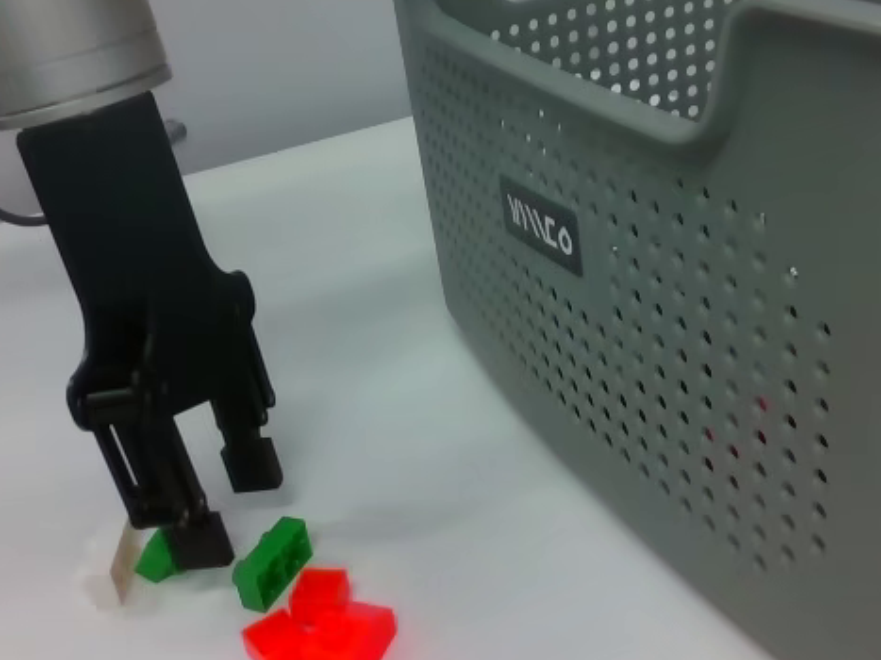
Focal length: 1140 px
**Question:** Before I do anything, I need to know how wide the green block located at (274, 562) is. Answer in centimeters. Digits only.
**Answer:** 1.7

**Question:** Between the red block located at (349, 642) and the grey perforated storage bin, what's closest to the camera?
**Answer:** grey perforated storage bin

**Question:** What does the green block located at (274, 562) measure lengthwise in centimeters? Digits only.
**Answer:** 3.3

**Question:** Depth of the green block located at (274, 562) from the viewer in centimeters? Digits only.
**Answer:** 39.0

